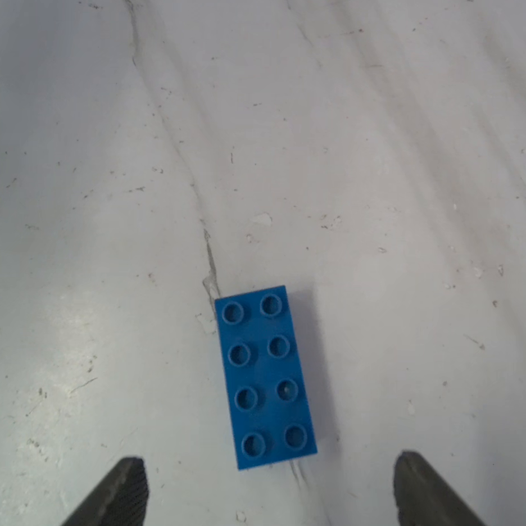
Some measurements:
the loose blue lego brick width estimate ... 3.1 cm.
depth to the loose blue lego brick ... 15.5 cm.
